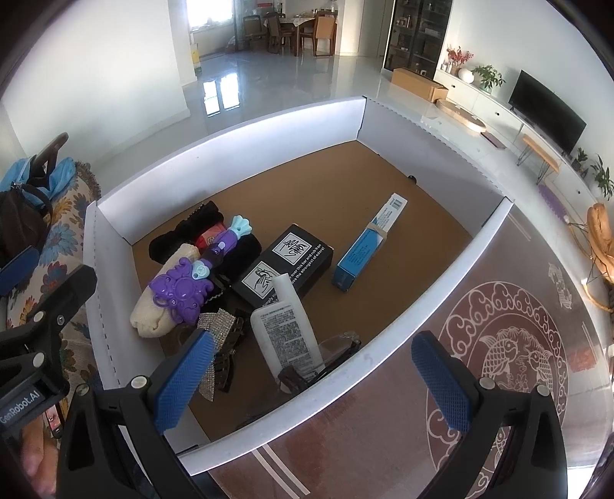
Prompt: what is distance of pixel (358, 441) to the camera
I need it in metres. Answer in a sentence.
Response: That's 0.184 m.

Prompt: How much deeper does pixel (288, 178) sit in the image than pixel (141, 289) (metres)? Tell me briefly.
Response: Just about 0.106 m.

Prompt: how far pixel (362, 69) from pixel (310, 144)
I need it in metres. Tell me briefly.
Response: ~3.235 m

